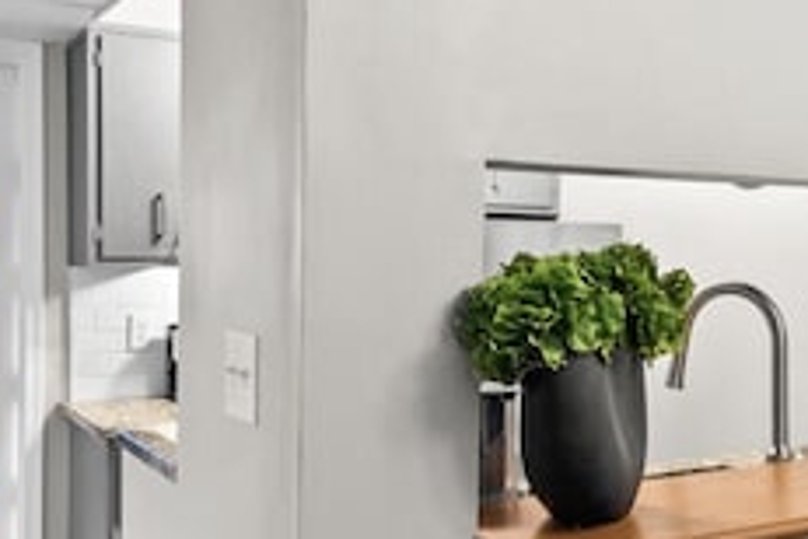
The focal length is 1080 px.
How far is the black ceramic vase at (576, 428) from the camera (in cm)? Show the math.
Edge pixels: (583, 356), (583, 530)
Physical span ≈ 21.3 cm
Span in pixels = 530 − 356 = 174 px
Distance = focal length × physical span ÷ span in pixels = 1080 × 21.3 ÷ 174 = 132.2 cm
